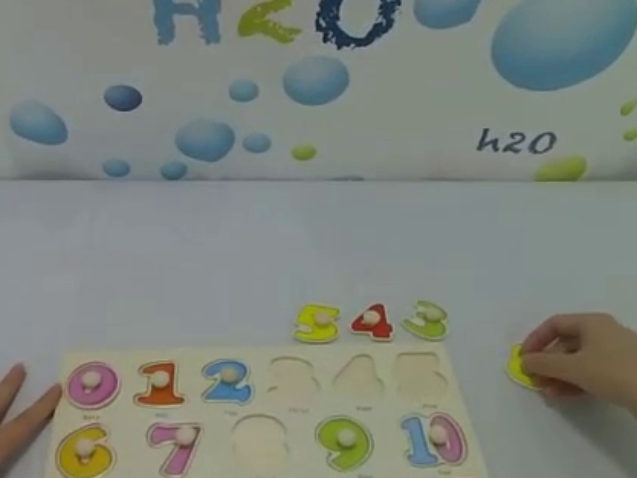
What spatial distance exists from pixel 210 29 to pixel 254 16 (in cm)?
3.8

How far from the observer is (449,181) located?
0.78 metres

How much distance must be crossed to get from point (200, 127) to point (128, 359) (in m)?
0.25

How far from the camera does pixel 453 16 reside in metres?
0.59

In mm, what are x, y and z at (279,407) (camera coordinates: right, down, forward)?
(-30, 132, 555)

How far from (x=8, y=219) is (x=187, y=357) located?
239 millimetres

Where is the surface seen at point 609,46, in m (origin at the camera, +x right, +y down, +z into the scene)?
(0.244, -0.181, 0.621)

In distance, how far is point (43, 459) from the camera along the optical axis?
19.70 inches

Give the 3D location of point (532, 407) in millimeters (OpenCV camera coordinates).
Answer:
(155, 134, 583)

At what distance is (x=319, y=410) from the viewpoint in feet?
1.83

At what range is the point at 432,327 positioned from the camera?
628 mm

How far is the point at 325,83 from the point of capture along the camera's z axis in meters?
0.64

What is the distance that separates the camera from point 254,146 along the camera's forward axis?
0.70 meters

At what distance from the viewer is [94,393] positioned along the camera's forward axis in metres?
0.54

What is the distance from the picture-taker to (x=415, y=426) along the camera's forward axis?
0.56 meters
